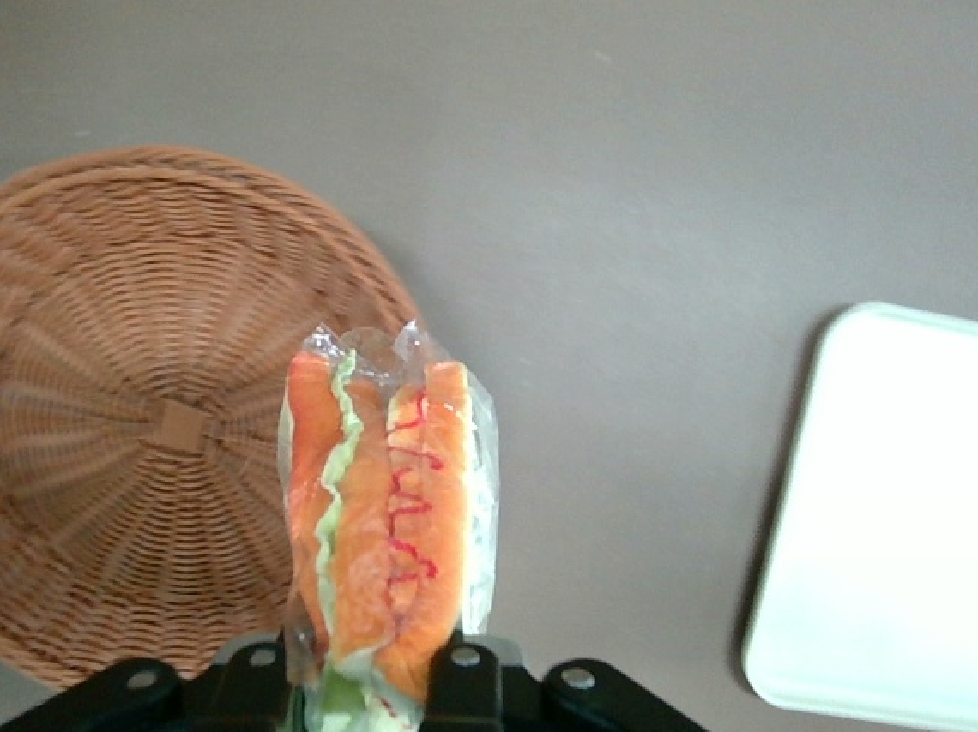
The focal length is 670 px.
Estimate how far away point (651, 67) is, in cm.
38.8
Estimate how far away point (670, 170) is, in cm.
39.6
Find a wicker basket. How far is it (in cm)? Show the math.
Position in the image: (91, 338)
Edges: (0, 656), (218, 156)
Span in the image = √((218 − 0)² + (656 − 156)²) = 545 px
True span ≈ 28.2 cm
Depth = focal length × true span ÷ span in the image = 670 × 28.2 ÷ 545 = 34.7 cm
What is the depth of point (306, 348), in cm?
19.7
